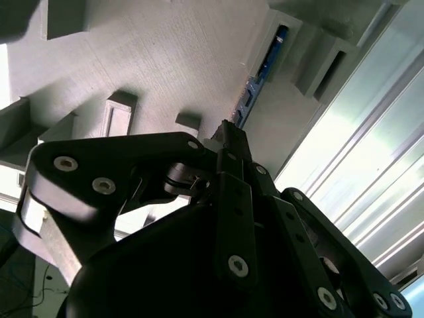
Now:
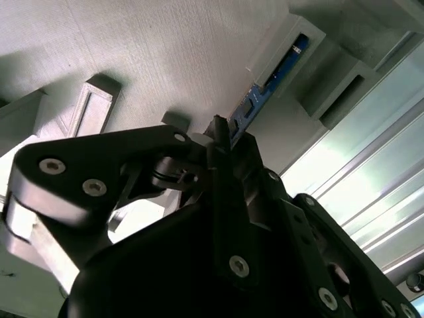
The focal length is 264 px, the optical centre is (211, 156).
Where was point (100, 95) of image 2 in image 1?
[121, 108]
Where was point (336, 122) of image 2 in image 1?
[331, 97]
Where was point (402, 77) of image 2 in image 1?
[388, 45]
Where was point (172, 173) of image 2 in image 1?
moved
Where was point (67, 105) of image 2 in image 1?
[95, 122]
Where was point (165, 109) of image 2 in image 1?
[177, 111]
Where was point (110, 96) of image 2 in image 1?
[129, 107]
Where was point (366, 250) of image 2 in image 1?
[390, 217]
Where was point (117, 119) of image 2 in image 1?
[138, 127]
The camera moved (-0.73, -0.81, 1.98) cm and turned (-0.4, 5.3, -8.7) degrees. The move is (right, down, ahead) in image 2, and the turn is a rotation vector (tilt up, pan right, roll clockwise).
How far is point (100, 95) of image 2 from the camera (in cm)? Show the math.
In image 1: (121, 108)
Lens distortion: small
With the camera's turn undone = (121, 108) rotated by (0.4, -5.3, 8.7) degrees = (102, 89)
Shift in y = 89 - 95 = -6 px, too small to triangulate
Depth by eye ~ 14.8 cm
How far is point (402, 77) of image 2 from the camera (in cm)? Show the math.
In image 1: (388, 45)
Lens distortion: small
With the camera's turn undone = (388, 45) rotated by (0.4, -5.3, 8.7) degrees = (369, 74)
Shift in x = 369 - 402 = -33 px
Pixels from centre = 369 - 211 = 158 px
Depth = (focal length * move right - pixels from centre * move ahead) / shift = (264 * (-0.73) - 158 * 1.98) / (-33) = (-192.72 - 312.84) / (-33) = -505.56 / (-33) = 15.3 cm
